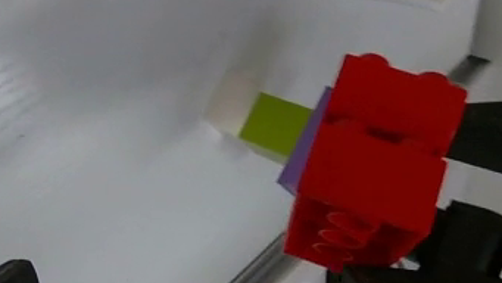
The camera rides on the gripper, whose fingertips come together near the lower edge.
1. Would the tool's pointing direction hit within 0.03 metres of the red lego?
no
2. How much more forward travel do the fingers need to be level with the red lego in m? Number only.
0.012
